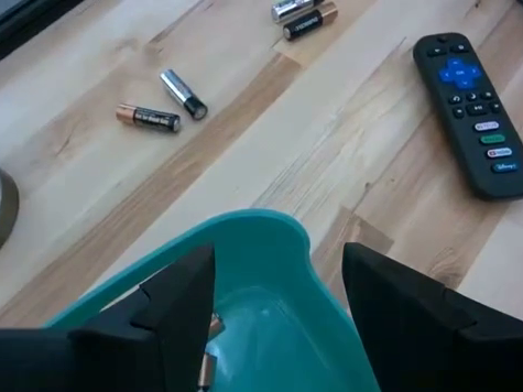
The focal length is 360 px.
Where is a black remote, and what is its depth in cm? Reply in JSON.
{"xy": [489, 150], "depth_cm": 22.5}
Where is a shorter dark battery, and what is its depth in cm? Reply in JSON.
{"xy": [137, 116], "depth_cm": 27.0}
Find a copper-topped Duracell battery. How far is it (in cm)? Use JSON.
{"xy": [308, 22], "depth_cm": 29.8}
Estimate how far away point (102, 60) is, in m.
0.310
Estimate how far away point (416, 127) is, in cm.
26.1
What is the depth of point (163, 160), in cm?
26.3
